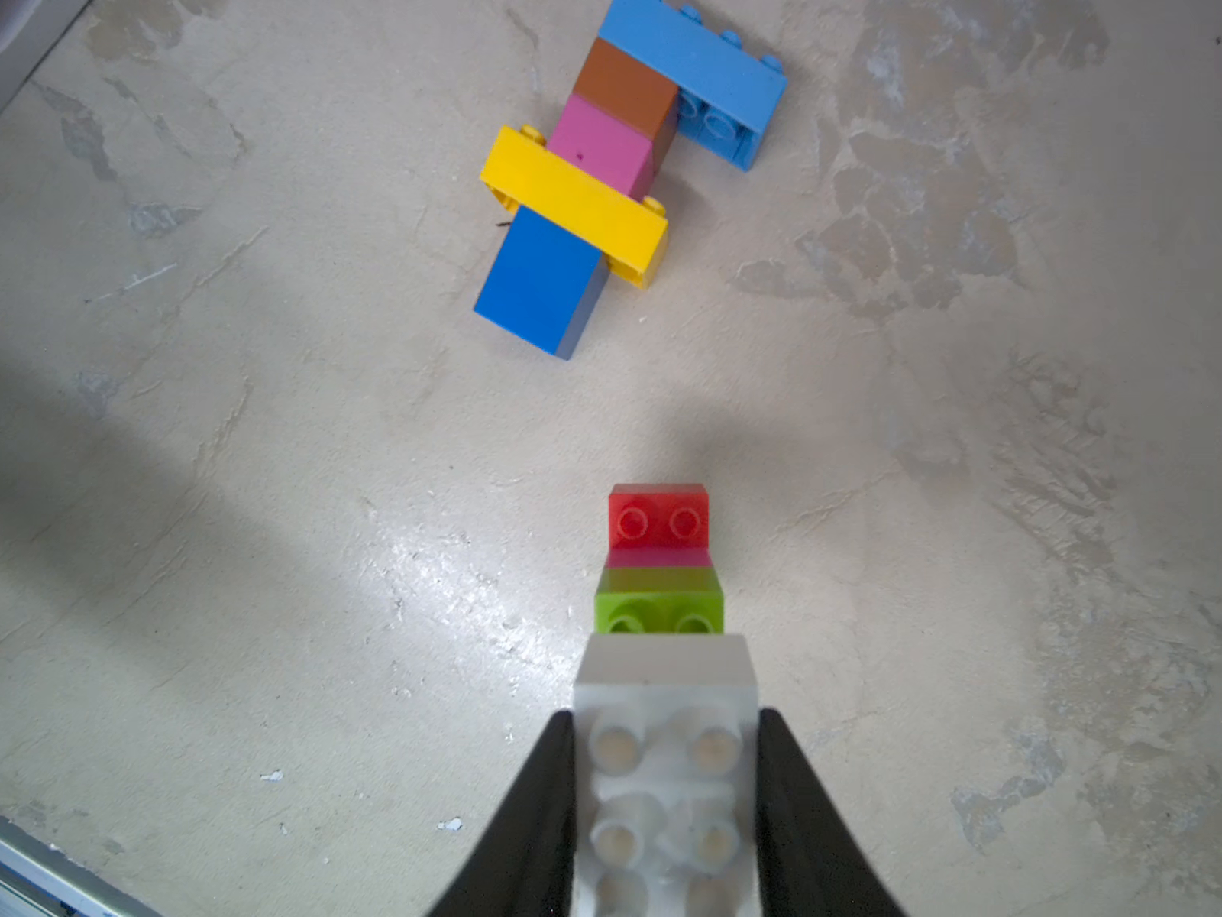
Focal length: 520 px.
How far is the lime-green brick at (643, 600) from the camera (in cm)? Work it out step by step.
Physical size ≈ 3.4 cm
Edges: (595, 600), (722, 600)
Apparent size = 722 - 595 = 127 px
Depth = focal length × physical size / apparent size = 520 × 3.4 / 127 = 13.9 cm
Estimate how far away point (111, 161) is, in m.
0.204
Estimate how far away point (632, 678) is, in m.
0.091
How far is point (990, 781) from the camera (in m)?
0.238
